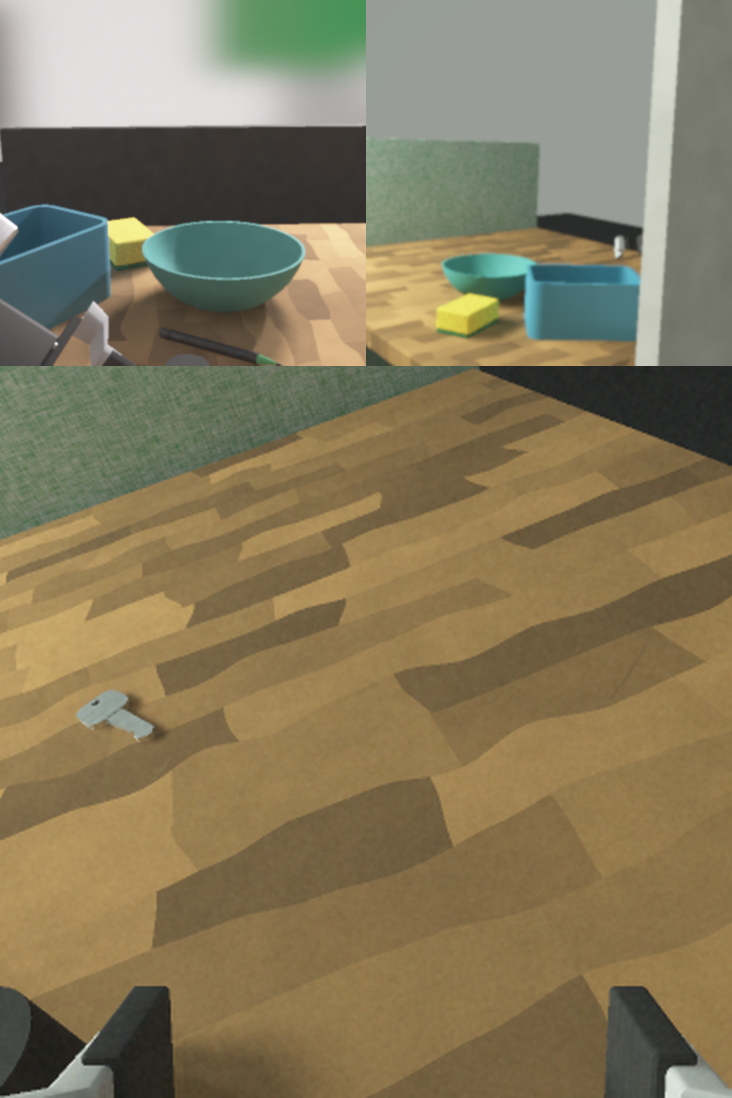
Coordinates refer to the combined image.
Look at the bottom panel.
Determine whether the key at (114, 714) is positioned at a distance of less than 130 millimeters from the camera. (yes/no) no
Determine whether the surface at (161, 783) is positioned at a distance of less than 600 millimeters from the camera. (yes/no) yes
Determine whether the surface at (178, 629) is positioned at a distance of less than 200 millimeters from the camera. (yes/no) no
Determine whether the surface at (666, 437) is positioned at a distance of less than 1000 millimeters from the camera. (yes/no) no
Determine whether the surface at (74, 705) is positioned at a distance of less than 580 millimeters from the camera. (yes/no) yes
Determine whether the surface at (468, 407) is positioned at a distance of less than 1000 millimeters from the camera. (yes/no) yes
